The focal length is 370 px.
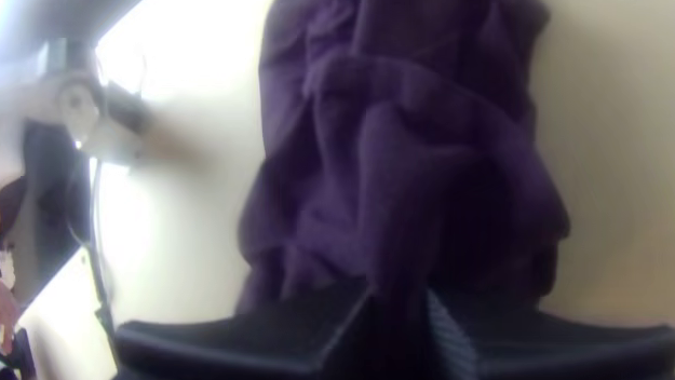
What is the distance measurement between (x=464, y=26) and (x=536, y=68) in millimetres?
71

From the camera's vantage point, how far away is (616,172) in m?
0.200

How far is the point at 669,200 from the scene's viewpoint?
0.587 feet

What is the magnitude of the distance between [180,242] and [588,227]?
319 mm

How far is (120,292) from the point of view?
12.69 inches

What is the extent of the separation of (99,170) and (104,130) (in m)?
0.086

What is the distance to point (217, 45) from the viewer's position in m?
0.368

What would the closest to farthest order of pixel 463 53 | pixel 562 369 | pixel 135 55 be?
pixel 562 369 → pixel 463 53 → pixel 135 55

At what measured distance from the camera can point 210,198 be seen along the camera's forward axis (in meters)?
0.308

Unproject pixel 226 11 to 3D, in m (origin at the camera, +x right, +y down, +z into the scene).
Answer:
(-0.137, -0.205, 0.385)

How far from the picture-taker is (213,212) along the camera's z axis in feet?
0.991

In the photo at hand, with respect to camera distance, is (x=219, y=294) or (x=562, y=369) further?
(x=219, y=294)

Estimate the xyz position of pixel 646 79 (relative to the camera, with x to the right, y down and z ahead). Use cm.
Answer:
(23.7, -8.8, 20.5)

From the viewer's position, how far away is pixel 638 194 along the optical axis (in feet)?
0.622

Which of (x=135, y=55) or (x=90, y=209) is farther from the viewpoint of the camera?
(x=135, y=55)

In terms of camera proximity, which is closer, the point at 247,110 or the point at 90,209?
the point at 247,110

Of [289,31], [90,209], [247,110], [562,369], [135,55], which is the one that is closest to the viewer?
[562,369]

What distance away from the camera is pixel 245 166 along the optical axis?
0.303 metres

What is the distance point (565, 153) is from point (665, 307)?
13.1 cm

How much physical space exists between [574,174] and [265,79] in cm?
24.1

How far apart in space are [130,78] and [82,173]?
0.135 m

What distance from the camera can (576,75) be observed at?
228 mm

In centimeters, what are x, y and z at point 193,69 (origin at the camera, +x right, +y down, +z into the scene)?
(-16.1, -12.8, 37.0)
